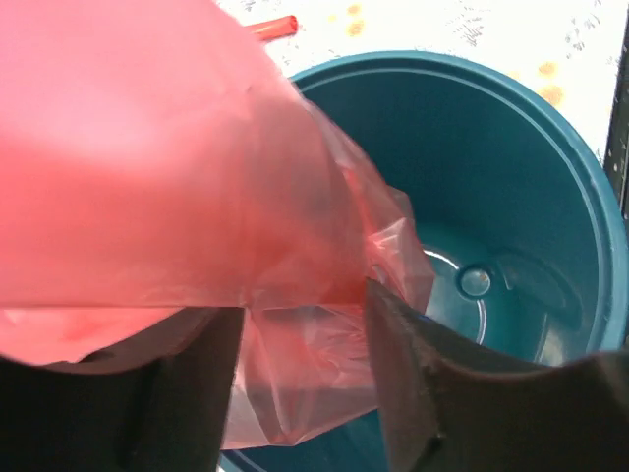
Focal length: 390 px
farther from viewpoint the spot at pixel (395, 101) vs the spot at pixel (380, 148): The spot at pixel (380, 148).
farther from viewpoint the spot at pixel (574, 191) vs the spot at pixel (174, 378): The spot at pixel (574, 191).
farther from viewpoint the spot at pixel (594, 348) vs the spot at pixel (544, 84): The spot at pixel (544, 84).
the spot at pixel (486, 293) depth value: 41.2cm.
